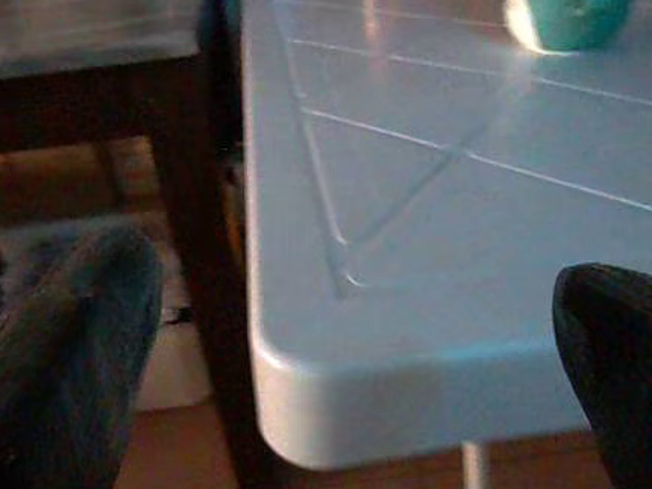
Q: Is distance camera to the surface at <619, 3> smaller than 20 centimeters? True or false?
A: False
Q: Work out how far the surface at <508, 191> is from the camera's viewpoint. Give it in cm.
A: 24.8 centimeters
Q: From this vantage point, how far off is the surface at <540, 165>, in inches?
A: 10.5 inches
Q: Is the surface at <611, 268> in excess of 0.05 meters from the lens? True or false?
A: True
